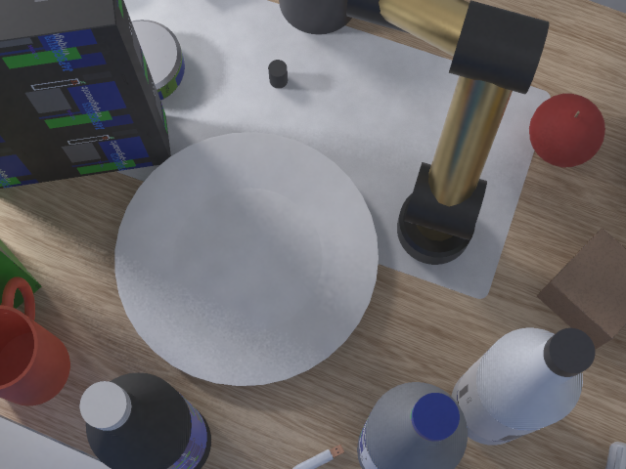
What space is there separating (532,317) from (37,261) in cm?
49.6

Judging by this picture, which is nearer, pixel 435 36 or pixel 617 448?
pixel 435 36

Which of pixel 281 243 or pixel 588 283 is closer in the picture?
pixel 588 283

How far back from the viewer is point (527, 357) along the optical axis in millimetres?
680

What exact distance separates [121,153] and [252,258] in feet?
0.544

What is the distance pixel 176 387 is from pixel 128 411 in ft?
0.970

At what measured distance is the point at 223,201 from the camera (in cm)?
96.0

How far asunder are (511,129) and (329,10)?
0.226m

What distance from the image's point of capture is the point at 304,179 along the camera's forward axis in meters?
0.959

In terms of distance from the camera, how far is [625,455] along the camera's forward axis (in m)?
0.870

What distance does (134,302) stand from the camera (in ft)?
3.006

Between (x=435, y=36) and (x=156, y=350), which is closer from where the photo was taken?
(x=435, y=36)

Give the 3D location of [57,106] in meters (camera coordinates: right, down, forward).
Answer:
(-0.221, -0.111, 0.813)

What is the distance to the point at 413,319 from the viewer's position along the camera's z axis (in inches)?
36.55

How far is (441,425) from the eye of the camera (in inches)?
23.72

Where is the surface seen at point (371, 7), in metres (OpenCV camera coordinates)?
(0.051, -0.198, 0.823)

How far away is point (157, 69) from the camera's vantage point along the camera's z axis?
969 millimetres
